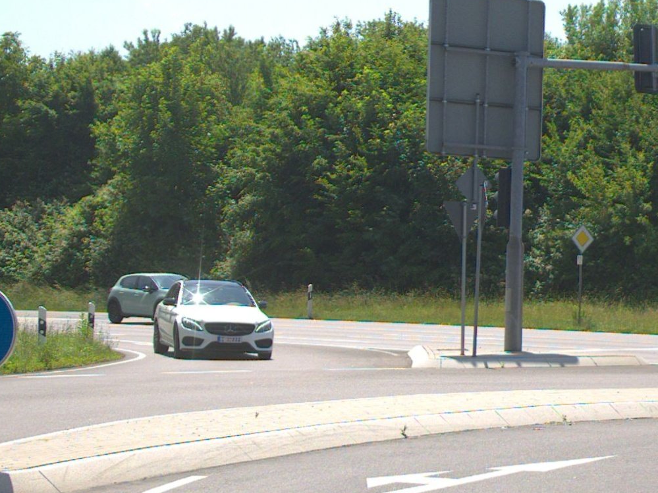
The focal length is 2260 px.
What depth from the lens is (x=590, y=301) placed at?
206ft

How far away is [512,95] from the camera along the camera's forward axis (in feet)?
137

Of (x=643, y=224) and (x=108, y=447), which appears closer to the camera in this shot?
(x=108, y=447)

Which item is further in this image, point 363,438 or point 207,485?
point 363,438

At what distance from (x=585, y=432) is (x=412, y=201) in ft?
188

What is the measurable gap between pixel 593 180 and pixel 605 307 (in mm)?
16242

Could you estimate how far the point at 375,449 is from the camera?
19.0 metres

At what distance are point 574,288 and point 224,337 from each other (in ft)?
117

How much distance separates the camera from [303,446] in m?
18.6

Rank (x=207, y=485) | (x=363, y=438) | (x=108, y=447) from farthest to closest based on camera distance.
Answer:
1. (x=363, y=438)
2. (x=108, y=447)
3. (x=207, y=485)

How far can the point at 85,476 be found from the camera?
50.4ft

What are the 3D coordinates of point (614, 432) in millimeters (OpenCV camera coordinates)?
(2738, 1777, 21549)

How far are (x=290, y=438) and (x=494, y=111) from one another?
23.6m

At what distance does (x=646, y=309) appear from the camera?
64592 mm

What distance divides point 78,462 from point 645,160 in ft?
206

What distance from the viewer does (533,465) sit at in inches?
687

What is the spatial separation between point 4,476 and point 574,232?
2456 inches

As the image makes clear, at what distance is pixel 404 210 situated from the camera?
7927 centimetres

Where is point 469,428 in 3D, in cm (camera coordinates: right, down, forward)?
(133, 172, 2136)

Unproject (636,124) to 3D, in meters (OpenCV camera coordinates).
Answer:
(10.67, -4.23, 78.09)

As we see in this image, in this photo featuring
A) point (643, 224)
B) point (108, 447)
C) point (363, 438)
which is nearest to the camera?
point (108, 447)

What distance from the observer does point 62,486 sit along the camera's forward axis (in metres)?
15.0
